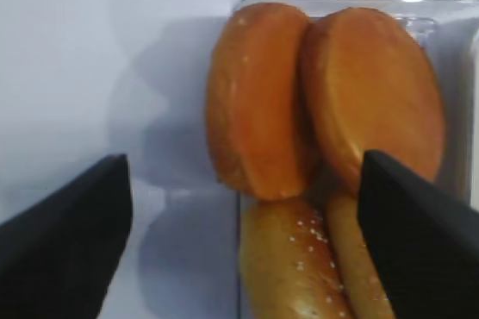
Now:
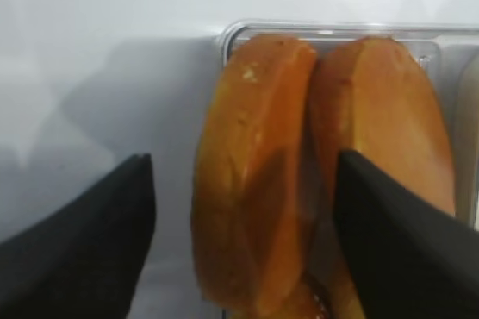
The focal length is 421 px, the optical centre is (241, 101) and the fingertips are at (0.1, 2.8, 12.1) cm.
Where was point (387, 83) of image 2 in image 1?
[366, 40]
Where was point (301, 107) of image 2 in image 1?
[292, 55]
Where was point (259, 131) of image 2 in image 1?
[246, 54]
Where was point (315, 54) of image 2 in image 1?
[307, 19]
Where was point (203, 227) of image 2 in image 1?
[210, 120]
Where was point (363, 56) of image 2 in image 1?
[343, 18]
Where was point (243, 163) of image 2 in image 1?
[233, 75]
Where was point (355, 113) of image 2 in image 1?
[329, 55]
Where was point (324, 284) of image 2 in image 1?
[320, 201]
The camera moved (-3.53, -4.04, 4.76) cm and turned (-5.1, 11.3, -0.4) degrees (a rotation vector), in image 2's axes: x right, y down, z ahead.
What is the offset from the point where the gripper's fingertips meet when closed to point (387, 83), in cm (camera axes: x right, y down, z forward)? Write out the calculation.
Match in image 1: (366, 40)
Lens distortion: small
With the camera's turn undone = (366, 40) rotated by (5.1, -11.3, 0.4) degrees = (281, 5)
Shift in x = 281 − 387 = -106 px
Pixels from centre = 281 − 241 = 40 px
Depth = (focal length × move right − pixels from centre × move ahead) ÷ shift = (421 × (-3.53) − 40 × 4.76) ÷ (-106) = (-1486.13 − 190.4) ÷ (-106) = -1676.53 ÷ (-106) = 15.8 cm
Right of the camera = (x − centre x) × depth ÷ focal length = (387 − 241) × 15.8 ÷ 421 = 5.5 cm
Down from the camera = (y − centre y) × depth ÷ focal length = (83 − 101) × 15.8 ÷ 421 = -0.7 cm
Offset = (right, down, depth) − fingertips = (5.5, -0.7, 15.8) − (0.1, 2.8, 12.1) = (5.4, -3.5, 3.7) cm
Would closing now pinch that exact spot? no
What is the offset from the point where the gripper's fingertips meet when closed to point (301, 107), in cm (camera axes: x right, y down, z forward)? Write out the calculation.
Match in image 1: (292, 55)
Lens distortion: small
With the camera's turn undone = (292, 55) rotated by (5.1, -11.3, 0.4) degrees = (209, 17)
Shift in x = 209 − 301 = -92 px
Pixels from centre = 209 − 241 = -32 px
Depth = (focal length × move right − pixels from centre × move ahead) ÷ shift = (421 × (-3.53) − (-32) × 4.76) ÷ (-92) = (-1486.13 − (-152.32)) ÷ (-92) = -1333.81 ÷ (-92) = 14.5 cm
Right of the camera = (x − centre x) × depth ÷ focal length = (301 − 241) × 14.5 ÷ 421 = 2.1 cm
Down from the camera = (y − centre y) × depth ÷ focal length = (107 − 101) × 14.5 ÷ 421 = 0.2 cm
Offset = (right, down, depth) − fingertips = (2.1, 0.2, 14.5) − (0.1, 2.8, 12.1) = (2.0, -2.6, 2.4) cm
Would closing now pinch that exact spot? no
